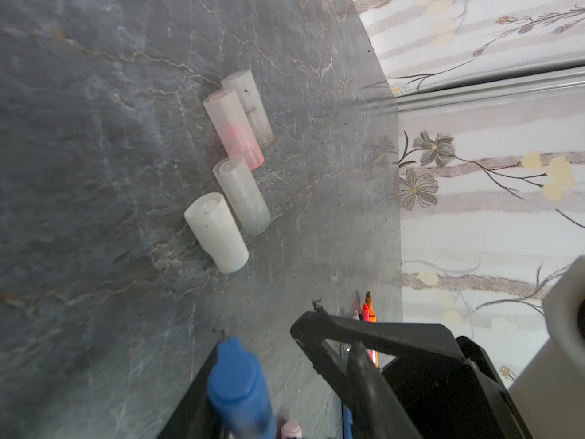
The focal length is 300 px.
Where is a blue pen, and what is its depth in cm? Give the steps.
Location: (238, 382)
Opposite edges: (213, 406), (268, 390)
Size in pixels = √((268 - 213)² + (406 - 390)²) = 57 px
Actual size ≈ 1.3 cm
Distance = focal length · actual size / size in pixels = 300 · 1.3 / 57 = 6.8 cm
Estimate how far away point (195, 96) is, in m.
0.13
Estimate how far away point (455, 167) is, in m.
0.72
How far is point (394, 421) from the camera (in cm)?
6.4
